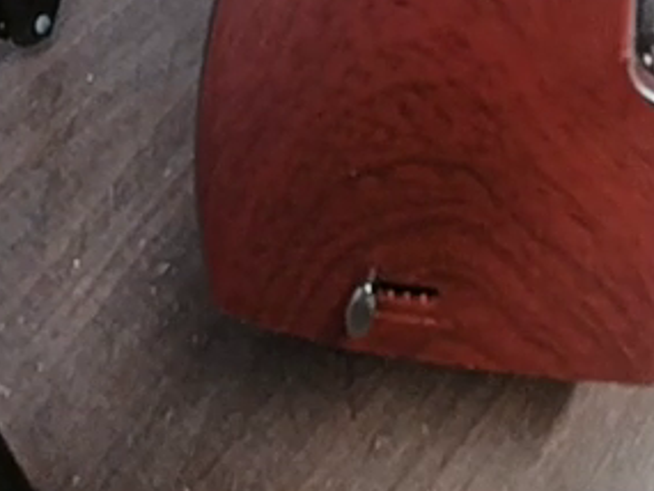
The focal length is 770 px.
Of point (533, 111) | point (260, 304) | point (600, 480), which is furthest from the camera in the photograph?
point (600, 480)

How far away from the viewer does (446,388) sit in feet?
0.665

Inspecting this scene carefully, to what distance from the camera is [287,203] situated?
14.4 centimetres

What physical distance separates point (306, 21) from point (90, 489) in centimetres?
14.4

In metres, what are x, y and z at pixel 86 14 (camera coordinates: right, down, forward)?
(-0.102, -0.092, 0.300)

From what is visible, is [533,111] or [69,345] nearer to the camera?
[533,111]

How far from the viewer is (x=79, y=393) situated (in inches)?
8.51

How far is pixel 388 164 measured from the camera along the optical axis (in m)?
0.133

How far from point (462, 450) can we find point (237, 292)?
2.93 inches

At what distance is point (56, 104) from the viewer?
27.6cm

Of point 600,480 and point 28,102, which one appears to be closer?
point 600,480

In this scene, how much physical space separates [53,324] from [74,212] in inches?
1.58

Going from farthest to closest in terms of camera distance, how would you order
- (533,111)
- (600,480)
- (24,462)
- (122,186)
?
(122,186)
(24,462)
(600,480)
(533,111)

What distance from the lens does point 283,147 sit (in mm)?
138

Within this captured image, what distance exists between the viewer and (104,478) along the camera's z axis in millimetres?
202

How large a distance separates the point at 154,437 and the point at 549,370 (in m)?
0.111

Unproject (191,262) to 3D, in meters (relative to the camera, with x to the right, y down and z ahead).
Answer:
(-0.041, 0.005, 0.234)

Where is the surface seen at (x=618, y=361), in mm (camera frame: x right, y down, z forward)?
(58, 24, 146)

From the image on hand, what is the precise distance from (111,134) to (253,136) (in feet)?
0.465

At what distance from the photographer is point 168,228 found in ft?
0.792

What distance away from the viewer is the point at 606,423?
0.191 m

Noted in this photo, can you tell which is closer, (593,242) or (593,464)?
(593,242)

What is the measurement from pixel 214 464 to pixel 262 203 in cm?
8.8
